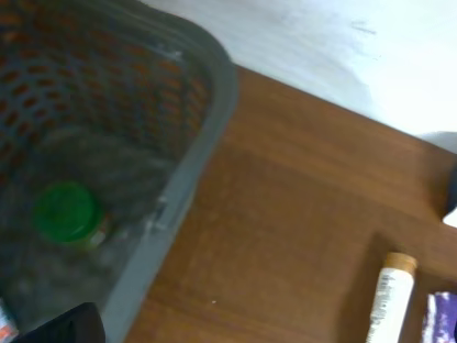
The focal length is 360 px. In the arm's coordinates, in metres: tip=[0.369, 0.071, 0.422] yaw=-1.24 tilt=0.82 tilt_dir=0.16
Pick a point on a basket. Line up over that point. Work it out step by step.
Basket: at (85, 84)
Going straight down, the gripper lands at: (224, 322)
Offset right in the image ≈ -0.185 m
Offset up in the image ≈ 0.264 m
Image right, in the arm's axes = (cos(yaw), sin(yaw)) = (cos(-1.24), sin(-1.24)) = (0.325, -0.946)
Image up, in the arm's axes = (-sin(yaw), cos(yaw)) = (0.946, 0.325)
Move = offset right × image right + offset up × image up = -0.185 × (0.325, -0.946) + 0.264 × (0.946, 0.325) = (0.190, 0.261) m
Target = tip + move = (0.369, 0.071) + (0.190, 0.261) = (0.559, 0.332) m
Length of the move = √(0.190² + 0.261²) = 0.323 m
Lined up before moving (within 0.02 m)? 0.323 ≥ 0.02, so no
